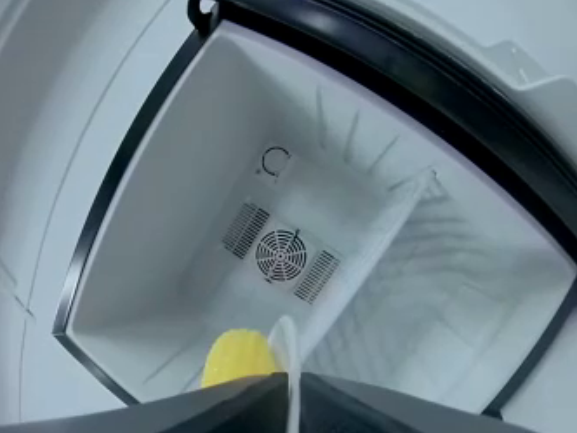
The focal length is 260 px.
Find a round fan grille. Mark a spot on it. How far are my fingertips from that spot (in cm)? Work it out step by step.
Where the fingertips would meet: pixel (278, 364), depth ≈ 10.7 cm
Round fan grille: pixel (284, 253), depth ≈ 40.9 cm
Ahead = object depth - fingertip depth = 40.9 - 10.7 = 30.2 cm
Right of the fingertips ≈ -1.0 cm
Down from the fingertips ≈ -3.5 cm
Straight-line distance = √(ahead² + right² + down²) = √(30.2² + (-1.0)² + (-3.5)²) = 30.4 cm
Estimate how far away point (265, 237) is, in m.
0.411
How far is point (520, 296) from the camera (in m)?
0.229
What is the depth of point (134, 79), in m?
0.883
